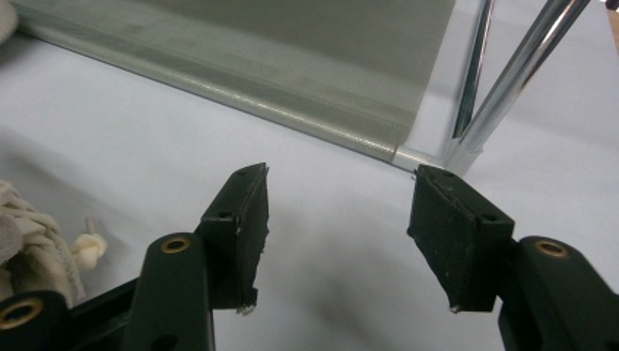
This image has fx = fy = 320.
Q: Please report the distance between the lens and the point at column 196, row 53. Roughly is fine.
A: around 221 mm
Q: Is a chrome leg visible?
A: yes
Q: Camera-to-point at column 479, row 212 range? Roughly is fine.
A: around 72 mm
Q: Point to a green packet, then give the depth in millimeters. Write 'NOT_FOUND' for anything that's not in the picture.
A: NOT_FOUND
